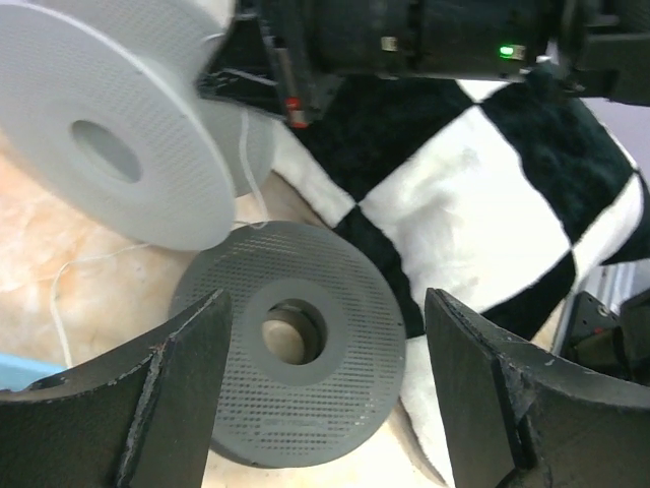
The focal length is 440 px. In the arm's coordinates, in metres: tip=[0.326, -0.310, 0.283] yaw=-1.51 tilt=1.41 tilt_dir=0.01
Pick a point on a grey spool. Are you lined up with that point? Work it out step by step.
Grey spool: pixel (304, 411)
Spot straight below the gripper: (236, 407)
Error right in the image: about 0.050 m
Error up in the image: about 0.001 m
Image right, in the arm's axes = (cos(yaw), sin(yaw)) = (cos(-1.51), sin(-1.51)) = (0.061, -0.998)
Image up, in the arm's axes = (-sin(yaw), cos(yaw)) = (0.998, 0.061)
Move = error right * image right + error up * image up = 0.050 * (0.061, -0.998) + 0.001 * (0.998, 0.061) = (0.004, -0.050) m
New position = tip + move = (0.326, -0.310) + (0.004, -0.050) = (0.330, -0.360) m
Length of the move = sqrt(0.004^2 + (-0.050)^2) = 0.050 m
Lined up (within 0.02 m)? 0.050 >= 0.02, so no
